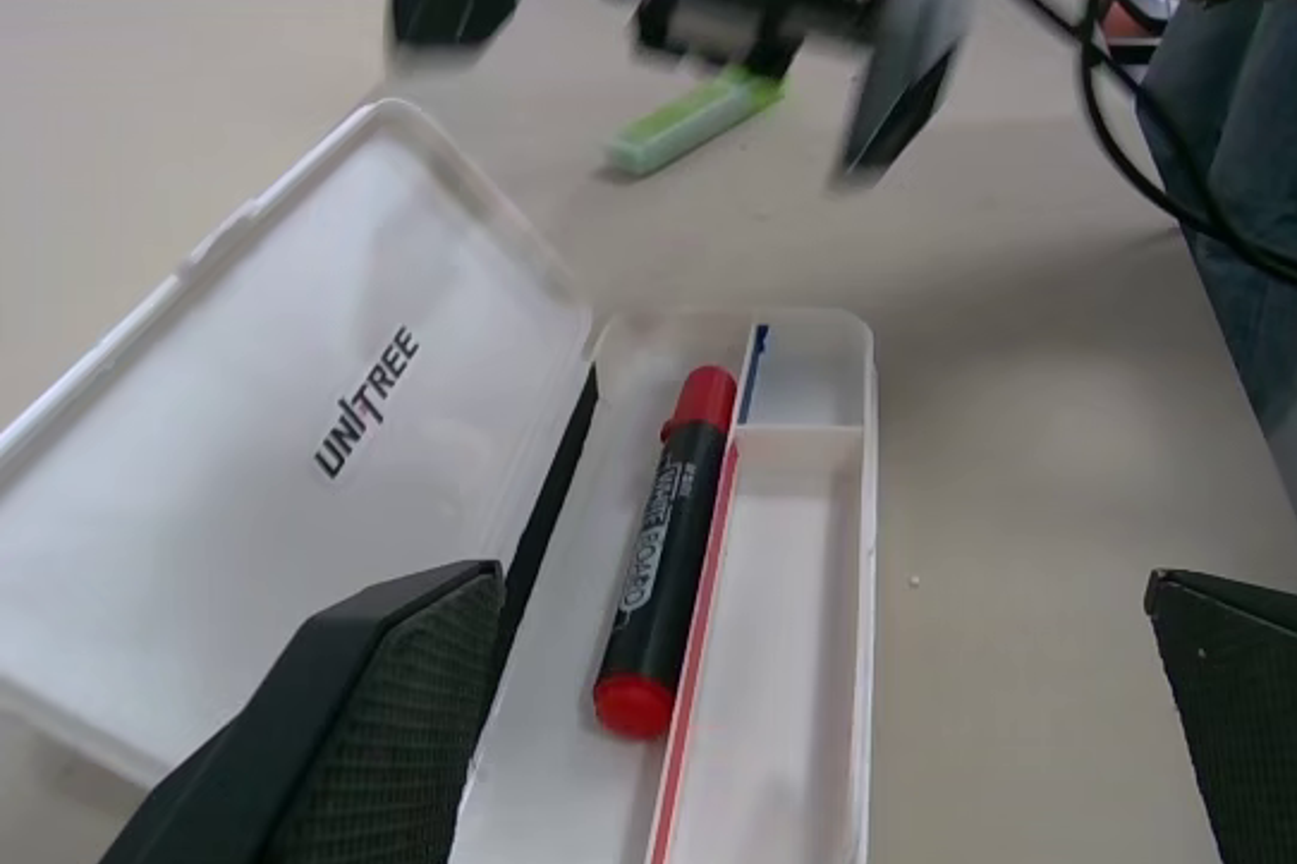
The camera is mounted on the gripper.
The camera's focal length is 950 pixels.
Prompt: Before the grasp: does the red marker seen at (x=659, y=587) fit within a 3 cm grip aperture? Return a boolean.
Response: True

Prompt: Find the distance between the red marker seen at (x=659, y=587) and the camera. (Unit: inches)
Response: About 8.2 in

